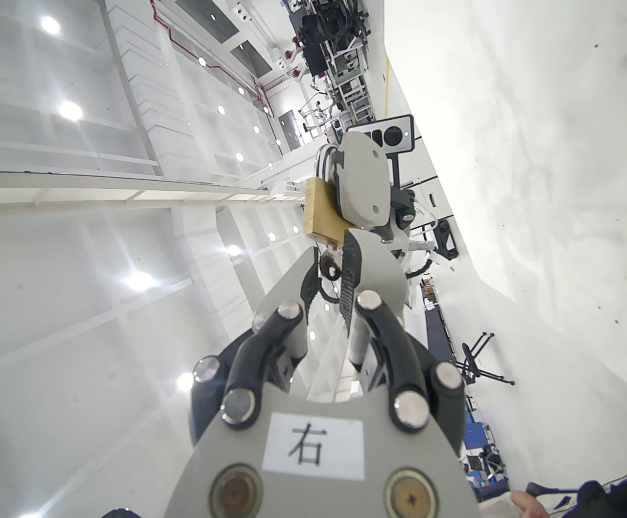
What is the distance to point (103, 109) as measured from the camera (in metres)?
3.32

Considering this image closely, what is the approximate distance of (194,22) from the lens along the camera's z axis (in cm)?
517.2

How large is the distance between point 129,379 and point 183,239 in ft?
6.62

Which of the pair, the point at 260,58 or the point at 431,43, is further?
the point at 260,58

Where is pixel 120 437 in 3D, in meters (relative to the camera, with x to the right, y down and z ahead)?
(-2.148, 2.069, 2.313)

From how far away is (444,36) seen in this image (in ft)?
1.00

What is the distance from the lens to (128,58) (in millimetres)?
3575

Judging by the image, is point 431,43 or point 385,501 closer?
point 385,501

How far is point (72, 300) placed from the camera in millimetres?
2379

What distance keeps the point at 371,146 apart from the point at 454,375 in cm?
17.0

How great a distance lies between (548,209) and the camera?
0.24 metres

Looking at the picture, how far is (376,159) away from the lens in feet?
0.63

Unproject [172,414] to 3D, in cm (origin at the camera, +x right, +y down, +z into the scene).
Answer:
(-187.6, 216.0, 288.3)

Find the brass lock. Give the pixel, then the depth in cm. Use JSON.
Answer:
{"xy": [322, 210], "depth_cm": 15.8}

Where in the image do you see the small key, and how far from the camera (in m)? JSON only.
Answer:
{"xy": [332, 254], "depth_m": 0.153}

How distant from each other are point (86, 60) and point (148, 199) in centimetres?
254.2

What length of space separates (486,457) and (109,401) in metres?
5.05

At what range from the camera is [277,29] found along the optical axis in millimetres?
5453

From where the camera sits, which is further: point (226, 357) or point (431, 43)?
point (431, 43)
